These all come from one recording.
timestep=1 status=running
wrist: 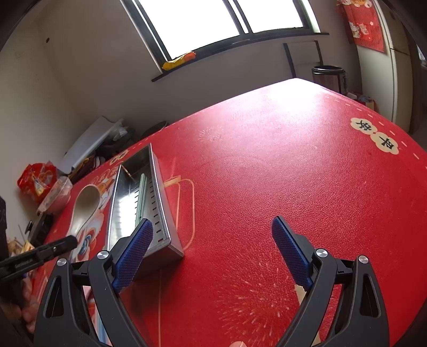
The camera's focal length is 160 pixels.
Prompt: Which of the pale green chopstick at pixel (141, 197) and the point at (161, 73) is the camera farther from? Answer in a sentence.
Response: The point at (161, 73) is the more distant one.

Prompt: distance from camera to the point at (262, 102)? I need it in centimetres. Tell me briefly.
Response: Around 37.9 cm.

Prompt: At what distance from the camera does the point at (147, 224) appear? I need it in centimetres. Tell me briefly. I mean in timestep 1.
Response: 10.6 cm, roughly.

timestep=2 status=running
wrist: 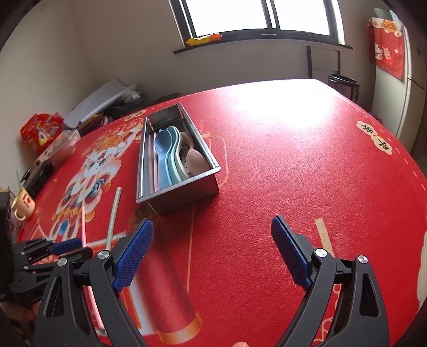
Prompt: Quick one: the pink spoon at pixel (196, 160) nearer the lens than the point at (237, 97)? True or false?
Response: True.

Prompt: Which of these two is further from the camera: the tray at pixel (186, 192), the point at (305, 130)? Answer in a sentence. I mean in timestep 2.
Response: The point at (305, 130) lies farther out.

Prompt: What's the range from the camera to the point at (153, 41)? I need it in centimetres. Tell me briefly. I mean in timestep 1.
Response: Somewhere near 88.9 cm.

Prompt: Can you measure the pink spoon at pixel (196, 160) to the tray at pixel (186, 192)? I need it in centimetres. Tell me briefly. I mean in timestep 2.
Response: Looks like 4.5 cm.

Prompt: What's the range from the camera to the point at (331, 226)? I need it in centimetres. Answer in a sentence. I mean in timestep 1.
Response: The depth is 11.9 cm.

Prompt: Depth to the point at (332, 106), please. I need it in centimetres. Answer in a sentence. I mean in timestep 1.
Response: It's roughly 25.1 cm from the lens.

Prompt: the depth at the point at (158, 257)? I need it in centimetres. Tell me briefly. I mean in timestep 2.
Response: Depth: 15.6 cm.

